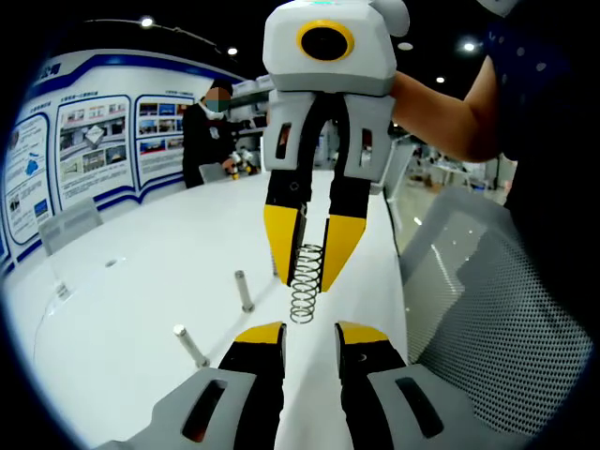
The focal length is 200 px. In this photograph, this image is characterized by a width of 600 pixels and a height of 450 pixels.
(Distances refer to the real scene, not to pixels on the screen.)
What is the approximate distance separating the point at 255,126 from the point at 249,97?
0.538m

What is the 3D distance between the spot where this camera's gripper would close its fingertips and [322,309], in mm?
131

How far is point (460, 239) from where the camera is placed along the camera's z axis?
0.753 feet

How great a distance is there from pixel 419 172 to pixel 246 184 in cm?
464.9

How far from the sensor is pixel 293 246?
11.2 cm

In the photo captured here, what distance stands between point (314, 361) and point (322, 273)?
0.122 meters

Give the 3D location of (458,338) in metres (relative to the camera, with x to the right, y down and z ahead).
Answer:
(0.160, 0.113, 0.137)

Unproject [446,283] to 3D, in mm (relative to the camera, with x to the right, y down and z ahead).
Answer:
(205, 78, 229)

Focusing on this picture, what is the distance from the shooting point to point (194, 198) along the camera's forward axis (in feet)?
2.791

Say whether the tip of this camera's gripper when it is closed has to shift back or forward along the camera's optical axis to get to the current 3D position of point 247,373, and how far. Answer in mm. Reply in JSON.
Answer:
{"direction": "back", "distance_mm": 59}

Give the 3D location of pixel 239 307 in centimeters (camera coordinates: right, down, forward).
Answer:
(-8.7, 10.2, 23.9)

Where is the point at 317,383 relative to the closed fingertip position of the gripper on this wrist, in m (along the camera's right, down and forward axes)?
(0.007, 0.083, 0.028)

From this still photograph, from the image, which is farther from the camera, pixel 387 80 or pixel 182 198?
pixel 182 198

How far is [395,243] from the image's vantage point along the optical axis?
0.401 metres

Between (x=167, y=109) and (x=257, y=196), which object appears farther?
(x=167, y=109)

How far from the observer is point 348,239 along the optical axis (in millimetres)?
104

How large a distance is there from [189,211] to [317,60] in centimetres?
72.5

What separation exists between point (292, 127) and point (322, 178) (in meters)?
1.105

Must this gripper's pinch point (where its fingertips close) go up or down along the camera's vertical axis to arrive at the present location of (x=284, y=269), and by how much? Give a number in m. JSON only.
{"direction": "up", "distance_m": 0.036}

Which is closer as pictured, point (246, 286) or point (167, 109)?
point (246, 286)

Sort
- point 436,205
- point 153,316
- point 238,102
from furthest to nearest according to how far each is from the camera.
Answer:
point 238,102 → point 436,205 → point 153,316

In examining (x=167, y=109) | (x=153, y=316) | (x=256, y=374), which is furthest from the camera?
(x=167, y=109)

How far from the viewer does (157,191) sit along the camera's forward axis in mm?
1819

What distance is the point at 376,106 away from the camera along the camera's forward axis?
0.101 meters

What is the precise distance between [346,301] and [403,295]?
0.282ft

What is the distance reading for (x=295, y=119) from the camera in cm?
11.1

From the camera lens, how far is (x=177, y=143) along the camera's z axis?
192.3cm
